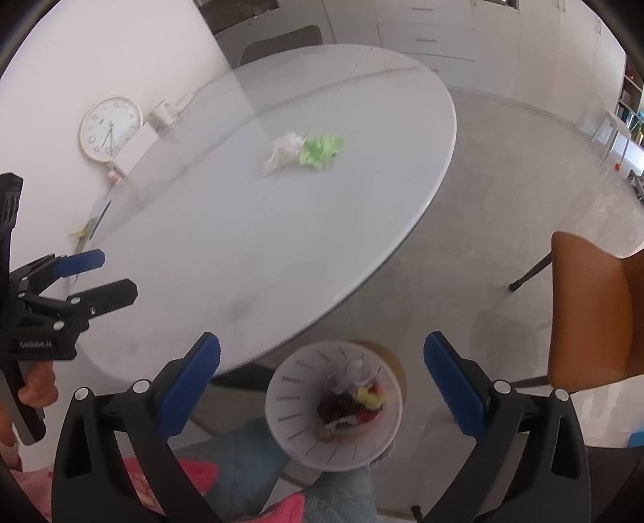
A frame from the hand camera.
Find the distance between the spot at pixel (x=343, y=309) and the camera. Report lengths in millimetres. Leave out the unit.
1031
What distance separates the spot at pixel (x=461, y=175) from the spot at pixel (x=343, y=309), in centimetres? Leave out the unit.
97.7
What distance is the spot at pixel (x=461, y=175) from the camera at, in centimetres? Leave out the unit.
115.6
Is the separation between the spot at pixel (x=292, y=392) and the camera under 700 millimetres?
Yes
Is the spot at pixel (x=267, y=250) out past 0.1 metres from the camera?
Yes
